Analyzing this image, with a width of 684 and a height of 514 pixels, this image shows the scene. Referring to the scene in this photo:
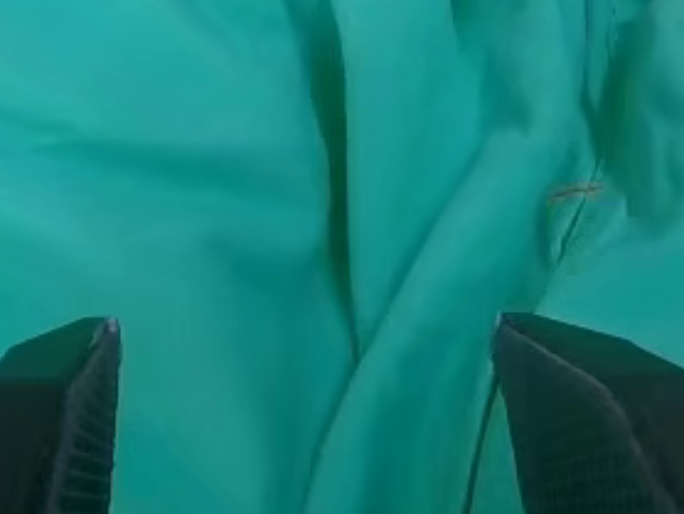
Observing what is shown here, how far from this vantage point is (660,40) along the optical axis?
0.166 metres

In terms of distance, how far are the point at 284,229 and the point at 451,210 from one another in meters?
0.027

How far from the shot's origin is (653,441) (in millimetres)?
73

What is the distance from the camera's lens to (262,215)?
0.523 ft

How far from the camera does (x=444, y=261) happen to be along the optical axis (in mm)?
154

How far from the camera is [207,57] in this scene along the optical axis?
0.166 m

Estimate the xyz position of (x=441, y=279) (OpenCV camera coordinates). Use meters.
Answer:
(0.015, 0.003, 0.153)

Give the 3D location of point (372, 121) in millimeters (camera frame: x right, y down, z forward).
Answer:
(5, -22, 162)

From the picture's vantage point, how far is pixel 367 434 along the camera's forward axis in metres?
0.143

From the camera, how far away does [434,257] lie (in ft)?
0.507

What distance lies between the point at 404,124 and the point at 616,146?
0.035 metres

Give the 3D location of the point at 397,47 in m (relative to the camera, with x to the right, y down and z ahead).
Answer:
(0.009, -0.035, 0.165)

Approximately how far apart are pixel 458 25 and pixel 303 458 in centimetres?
7.9

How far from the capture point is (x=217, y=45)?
0.167 m

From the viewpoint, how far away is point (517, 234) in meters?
0.157
